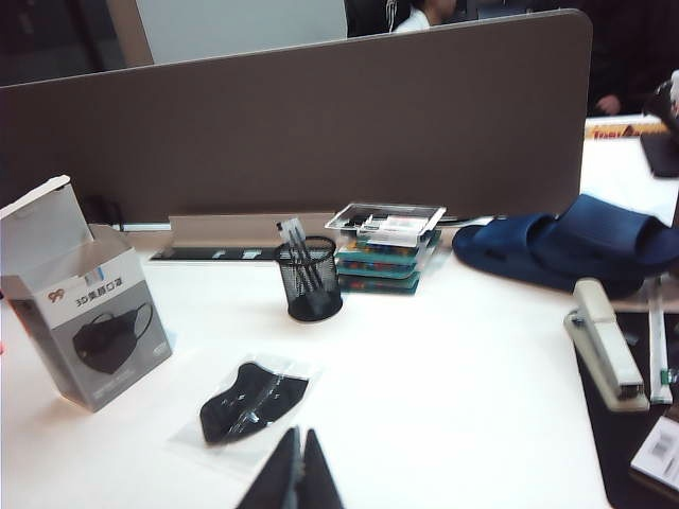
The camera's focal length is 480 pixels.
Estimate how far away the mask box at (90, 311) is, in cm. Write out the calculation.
Real span ≈ 25.8 cm
Endpoints: (24, 195), (132, 383)
Span in the image = sqrt((132 - 24)^2 + (383 - 195)^2) = 217 px
Distance from the camera = focal length * real span / span in the image = 480 * 25.8 / 217 = 57.1 cm
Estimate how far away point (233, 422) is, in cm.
53.5
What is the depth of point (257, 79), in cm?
84.7
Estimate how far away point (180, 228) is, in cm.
101.1
